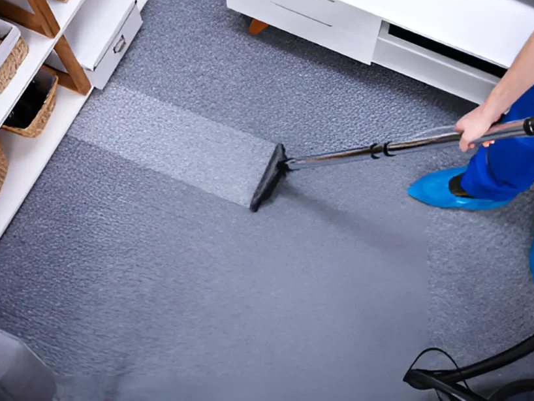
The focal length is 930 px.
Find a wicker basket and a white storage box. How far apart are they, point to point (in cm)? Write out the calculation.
Wicker basket: pixel (43, 111), depth ≈ 310.2 cm
White storage box: pixel (102, 32), depth ≈ 319.2 cm
Gap across the image ≈ 32.6 cm
Depth gap = 319.2 - 310.2 = 9.0 cm
Distance = √(gap across the image² + depth gap²) = √(32.6² + 9.0²) = 33.8 cm
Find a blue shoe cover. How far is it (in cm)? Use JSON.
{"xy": [443, 195], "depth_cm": 326.5}
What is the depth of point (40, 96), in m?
3.215
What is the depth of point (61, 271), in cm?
313.0
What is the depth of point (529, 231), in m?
3.321
